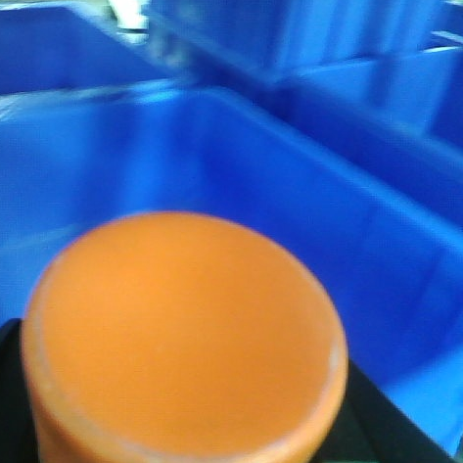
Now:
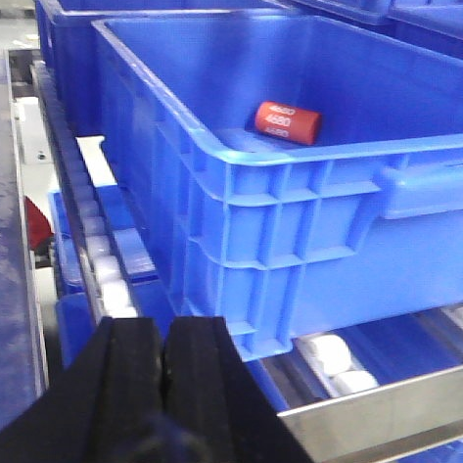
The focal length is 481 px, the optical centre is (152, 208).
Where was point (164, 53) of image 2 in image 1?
[42, 155]
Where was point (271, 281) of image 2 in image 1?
out of view
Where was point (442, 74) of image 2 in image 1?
[349, 203]
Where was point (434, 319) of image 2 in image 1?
out of view
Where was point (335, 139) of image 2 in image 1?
hidden
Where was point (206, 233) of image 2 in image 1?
out of view
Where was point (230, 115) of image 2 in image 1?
[128, 203]
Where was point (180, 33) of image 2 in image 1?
[59, 133]
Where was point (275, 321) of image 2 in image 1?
out of view
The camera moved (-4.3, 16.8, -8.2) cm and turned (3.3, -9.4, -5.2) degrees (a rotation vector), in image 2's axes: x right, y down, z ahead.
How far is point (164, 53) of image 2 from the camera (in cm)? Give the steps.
In image 1: (42, 155)
Lens distortion: small
Without the rotation = (42, 155) rotated by (-3.3, 9.4, 5.2) degrees = (127, 178)
Disparity in y = 178 − 53 = 125 px
Pixels from centre = 178 − 208 = -30 px
Depth = (focal length × move down − pixels from centre × move ahead) ÷ disparity = (481 × 16.8 − (-30) × (-8.2)) ÷ 125 = (8080.8 − 246) ÷ 125 = 7834.8 ÷ 125 = 62.7 cm
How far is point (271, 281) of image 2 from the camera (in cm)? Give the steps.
In image 1: out of view, so can't triangulate
Depth ≈ 31.9 cm
